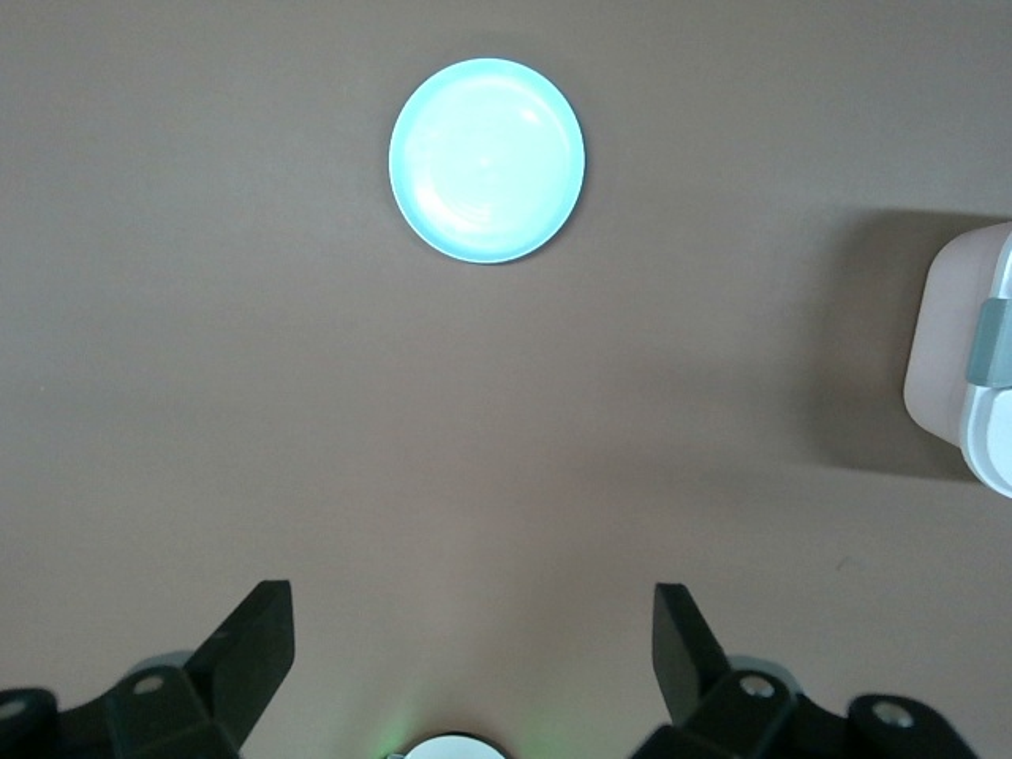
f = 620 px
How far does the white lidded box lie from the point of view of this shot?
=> 457 millimetres.
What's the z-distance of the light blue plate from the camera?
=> 585 millimetres.
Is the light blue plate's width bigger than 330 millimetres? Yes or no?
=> No.
